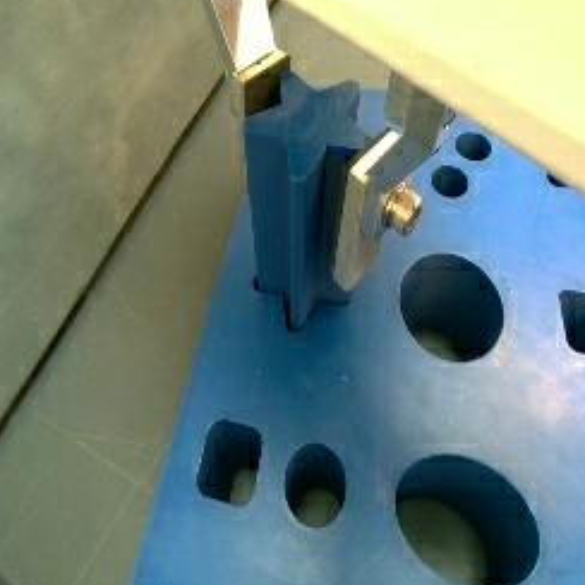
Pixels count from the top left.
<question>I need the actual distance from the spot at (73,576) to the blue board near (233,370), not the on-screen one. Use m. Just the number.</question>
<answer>0.114</answer>
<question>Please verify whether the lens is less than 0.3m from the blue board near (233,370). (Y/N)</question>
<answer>Y</answer>
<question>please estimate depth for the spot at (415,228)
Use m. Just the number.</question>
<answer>0.189</answer>
